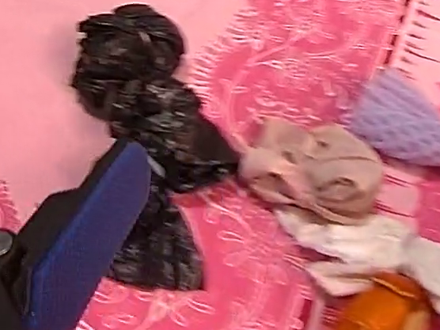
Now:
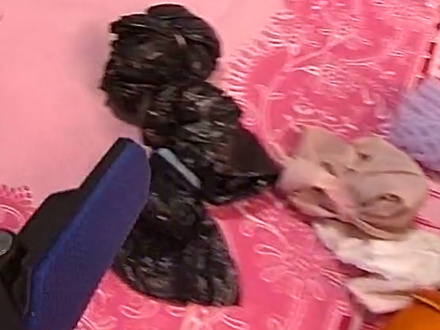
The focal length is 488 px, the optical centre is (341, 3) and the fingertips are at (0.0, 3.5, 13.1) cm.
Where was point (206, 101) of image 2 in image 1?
[167, 94]
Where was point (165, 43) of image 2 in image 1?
[130, 40]
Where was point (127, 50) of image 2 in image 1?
[94, 47]
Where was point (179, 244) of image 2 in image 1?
[144, 231]
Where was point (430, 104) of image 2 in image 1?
[391, 94]
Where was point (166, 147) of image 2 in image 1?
[133, 139]
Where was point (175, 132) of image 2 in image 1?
[139, 124]
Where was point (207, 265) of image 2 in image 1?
[173, 251]
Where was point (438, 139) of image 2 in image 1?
[398, 127]
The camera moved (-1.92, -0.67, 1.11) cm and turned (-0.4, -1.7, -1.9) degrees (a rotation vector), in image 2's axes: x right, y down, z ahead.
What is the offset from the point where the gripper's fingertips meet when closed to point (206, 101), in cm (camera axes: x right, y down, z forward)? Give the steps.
In image 1: (167, 94)
Lens distortion: too large to triangulate
Depth ≈ 25.6 cm
Right of the camera ≈ -7.4 cm
Down from the camera ≈ 5.4 cm
Offset = (right, down, depth) − fingertips = (-7.4, 5.4, 25.6) − (0.0, 3.5, 13.1) = (-7.4, 1.9, 12.5) cm
Between the fingers? no
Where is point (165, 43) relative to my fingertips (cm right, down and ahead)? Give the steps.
In image 1: (130, 40)
Lens distortion: too large to triangulate
Depth ≈ 26.8 cm
Right of the camera ≈ -10.2 cm
Down from the camera ≈ 2.3 cm
Offset = (right, down, depth) − fingertips = (-10.2, 2.3, 26.8) − (0.0, 3.5, 13.1) = (-10.2, -1.2, 13.7) cm
Between the fingers? no
